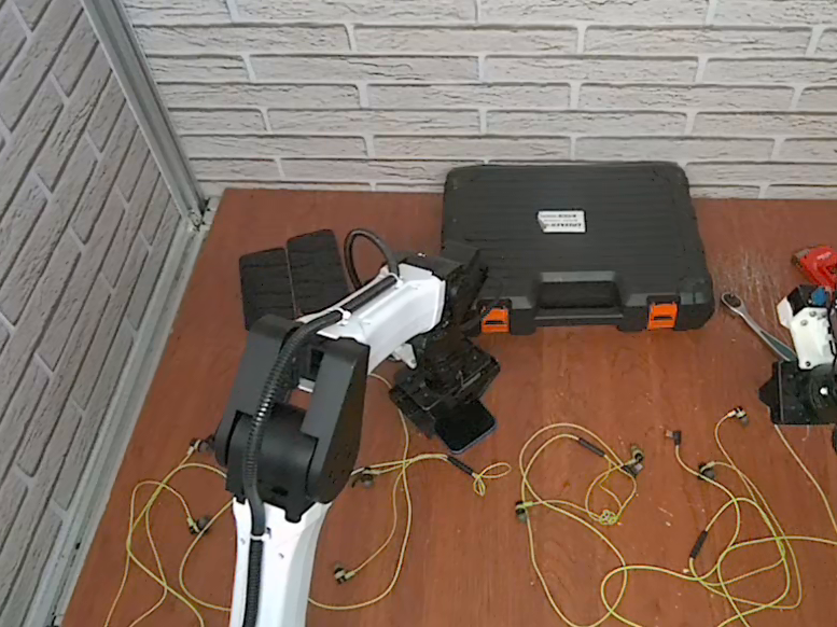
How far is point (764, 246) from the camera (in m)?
1.197
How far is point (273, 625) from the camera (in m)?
0.620
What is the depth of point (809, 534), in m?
0.906
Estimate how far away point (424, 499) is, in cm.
93.2
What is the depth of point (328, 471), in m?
0.573
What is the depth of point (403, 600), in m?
0.860
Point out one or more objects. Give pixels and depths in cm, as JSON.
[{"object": "black plastic tool case", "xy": [610, 236], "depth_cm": 109.9}, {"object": "purple-edged smartphone", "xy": [266, 292], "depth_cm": 111.2}]
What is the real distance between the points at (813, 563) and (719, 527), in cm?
11.0
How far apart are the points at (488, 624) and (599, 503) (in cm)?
18.5
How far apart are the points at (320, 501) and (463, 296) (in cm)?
29.1
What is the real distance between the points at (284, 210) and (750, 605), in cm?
87.3
